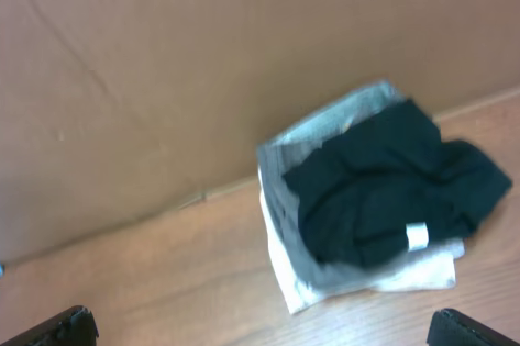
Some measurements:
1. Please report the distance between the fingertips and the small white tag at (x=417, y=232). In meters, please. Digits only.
0.418
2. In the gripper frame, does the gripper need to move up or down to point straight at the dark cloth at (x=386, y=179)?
down
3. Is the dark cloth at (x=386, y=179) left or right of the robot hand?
right
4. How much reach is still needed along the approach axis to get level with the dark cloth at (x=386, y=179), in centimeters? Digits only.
38.9
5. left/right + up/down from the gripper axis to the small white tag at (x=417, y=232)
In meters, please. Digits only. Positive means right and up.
0.199, -0.163
